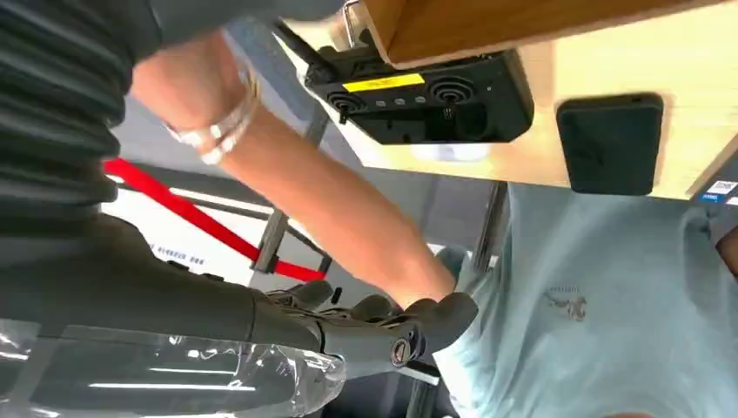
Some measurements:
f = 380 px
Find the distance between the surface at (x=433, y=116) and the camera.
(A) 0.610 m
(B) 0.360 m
B
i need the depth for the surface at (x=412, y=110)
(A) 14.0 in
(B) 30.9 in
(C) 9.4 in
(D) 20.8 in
A
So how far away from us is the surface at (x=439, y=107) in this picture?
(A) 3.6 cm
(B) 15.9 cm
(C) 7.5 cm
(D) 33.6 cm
D
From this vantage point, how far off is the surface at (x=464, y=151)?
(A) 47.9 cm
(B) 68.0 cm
A
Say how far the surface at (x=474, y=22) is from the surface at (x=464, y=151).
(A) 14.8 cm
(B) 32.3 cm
B
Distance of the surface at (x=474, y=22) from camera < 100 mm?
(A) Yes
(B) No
B
